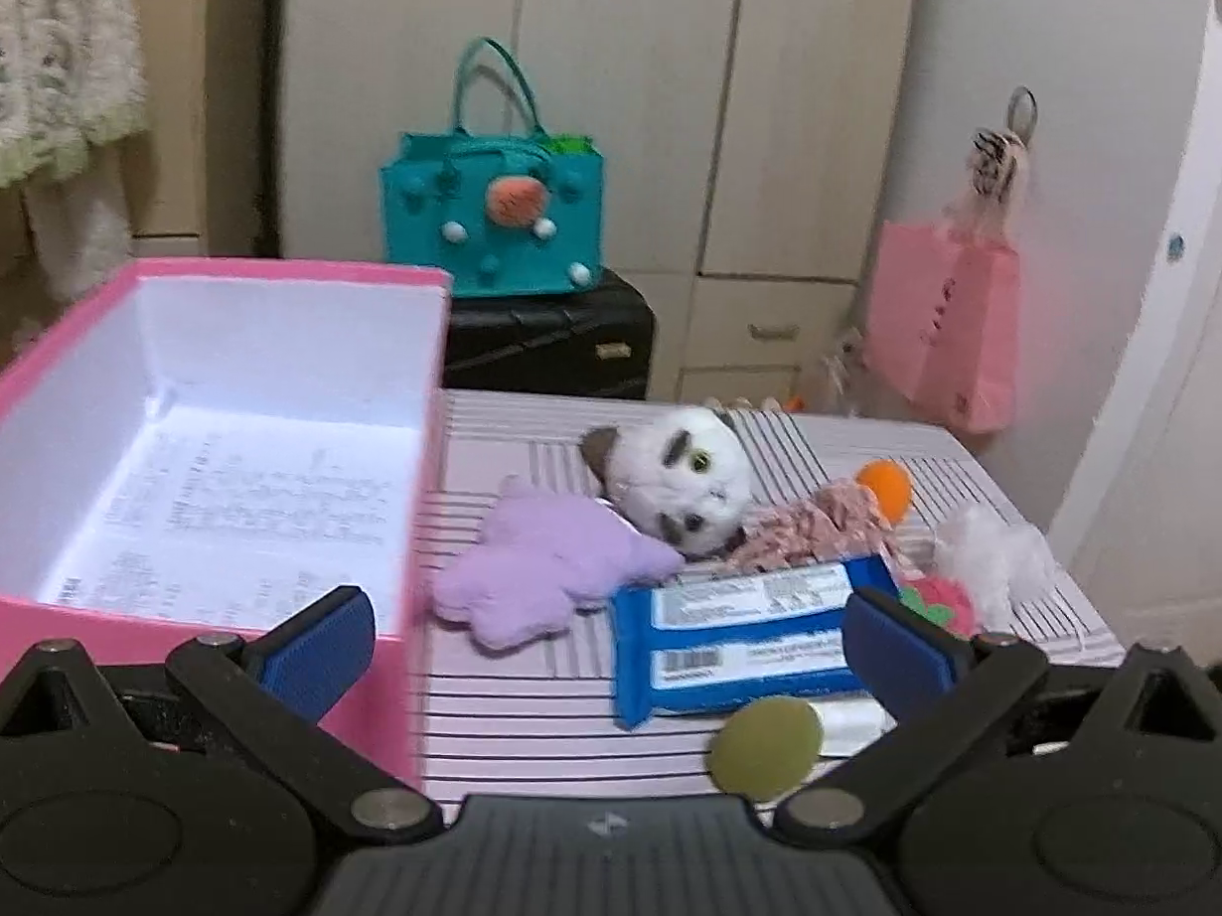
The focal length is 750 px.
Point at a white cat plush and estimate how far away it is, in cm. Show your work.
Location: (680, 479)
Endpoints: (654, 417), (697, 560)
Size in pixels = sqrt((697 - 654)**2 + (560 - 417)**2) = 149 px
Actual size ~ 7.7 cm
Depth = focal length * actual size / size in pixels = 750 * 7.7 / 149 = 38.8 cm
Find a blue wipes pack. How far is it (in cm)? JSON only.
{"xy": [734, 638], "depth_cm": 30.4}
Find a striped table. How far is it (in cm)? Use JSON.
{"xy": [496, 732], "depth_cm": 27.8}
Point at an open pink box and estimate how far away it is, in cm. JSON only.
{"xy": [148, 444], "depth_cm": 39.7}
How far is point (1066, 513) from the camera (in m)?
0.861
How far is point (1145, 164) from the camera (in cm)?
68.4
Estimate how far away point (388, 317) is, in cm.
41.7
